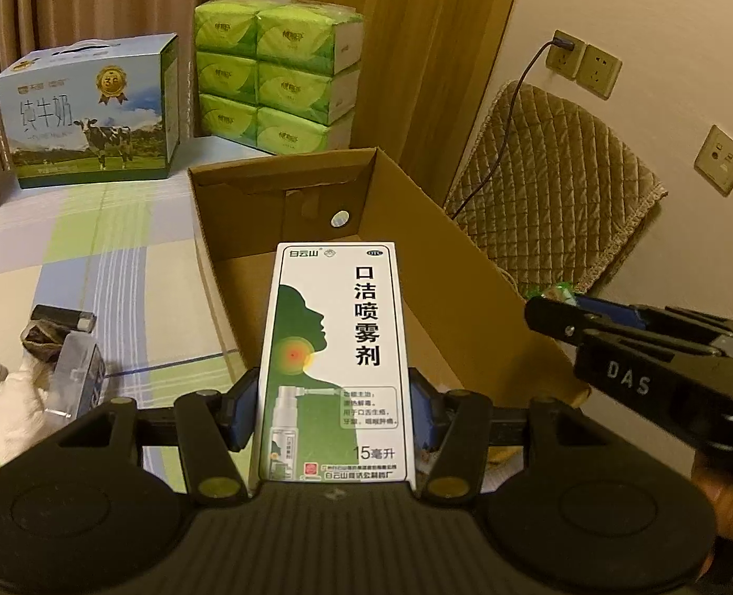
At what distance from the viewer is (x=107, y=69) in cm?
35.9

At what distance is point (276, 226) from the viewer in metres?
0.43

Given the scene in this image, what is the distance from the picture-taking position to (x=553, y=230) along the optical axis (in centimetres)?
69.6

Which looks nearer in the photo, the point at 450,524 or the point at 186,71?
the point at 450,524

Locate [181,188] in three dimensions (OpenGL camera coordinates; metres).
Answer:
(-0.267, 0.157, -0.507)

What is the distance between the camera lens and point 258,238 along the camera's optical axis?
42.9cm

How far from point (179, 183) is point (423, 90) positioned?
1.788 feet

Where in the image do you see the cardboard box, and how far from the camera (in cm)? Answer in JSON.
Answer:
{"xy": [451, 241], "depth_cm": 35.2}

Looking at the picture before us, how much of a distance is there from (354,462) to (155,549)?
0.271 feet

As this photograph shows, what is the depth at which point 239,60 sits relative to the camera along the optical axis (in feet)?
1.63

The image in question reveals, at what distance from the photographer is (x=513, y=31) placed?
69.5 centimetres

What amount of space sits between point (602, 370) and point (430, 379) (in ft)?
0.88

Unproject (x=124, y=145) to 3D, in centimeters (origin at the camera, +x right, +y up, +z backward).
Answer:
(-34.0, 21.4, -44.8)

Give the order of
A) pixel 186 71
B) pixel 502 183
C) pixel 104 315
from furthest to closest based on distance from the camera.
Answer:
pixel 502 183, pixel 186 71, pixel 104 315

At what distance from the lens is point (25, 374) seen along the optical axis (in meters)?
0.23

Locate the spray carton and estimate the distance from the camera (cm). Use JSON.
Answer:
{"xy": [338, 362], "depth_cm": 14.0}

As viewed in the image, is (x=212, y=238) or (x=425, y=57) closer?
(x=212, y=238)

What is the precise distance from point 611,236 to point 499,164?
1.000 ft

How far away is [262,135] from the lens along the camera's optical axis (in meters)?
0.58
